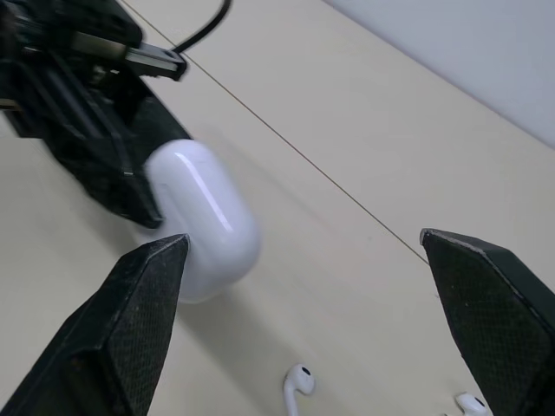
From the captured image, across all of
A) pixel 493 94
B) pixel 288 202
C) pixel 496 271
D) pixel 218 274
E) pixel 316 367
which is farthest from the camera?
pixel 493 94

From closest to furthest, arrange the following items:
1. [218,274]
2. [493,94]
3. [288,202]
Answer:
[218,274] < [288,202] < [493,94]

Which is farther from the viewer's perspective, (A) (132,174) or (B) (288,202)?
(B) (288,202)

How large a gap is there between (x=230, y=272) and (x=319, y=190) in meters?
0.23

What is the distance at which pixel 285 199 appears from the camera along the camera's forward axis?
12.06 inches

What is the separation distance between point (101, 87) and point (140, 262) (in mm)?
86

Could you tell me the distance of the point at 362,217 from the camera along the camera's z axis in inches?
12.63

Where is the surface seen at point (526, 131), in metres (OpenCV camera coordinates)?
(0.420, -0.133, 0.560)

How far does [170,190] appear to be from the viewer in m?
0.11

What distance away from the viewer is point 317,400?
0.21m

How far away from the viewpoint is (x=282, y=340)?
0.22 metres

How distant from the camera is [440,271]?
0.09 m

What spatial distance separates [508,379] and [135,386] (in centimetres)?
7.3

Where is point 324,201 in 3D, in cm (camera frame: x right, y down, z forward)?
(4.5, -0.8, 32.0)

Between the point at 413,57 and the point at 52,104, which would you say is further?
the point at 413,57

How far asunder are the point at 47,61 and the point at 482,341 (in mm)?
151

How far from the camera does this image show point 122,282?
6.9 centimetres

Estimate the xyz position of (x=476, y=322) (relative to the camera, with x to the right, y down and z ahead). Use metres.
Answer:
(0.045, 0.025, 0.075)

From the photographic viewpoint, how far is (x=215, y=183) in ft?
0.37

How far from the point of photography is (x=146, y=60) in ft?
0.47

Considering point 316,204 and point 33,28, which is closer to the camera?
point 33,28

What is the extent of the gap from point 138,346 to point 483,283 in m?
0.07

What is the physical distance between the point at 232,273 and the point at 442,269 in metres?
0.06
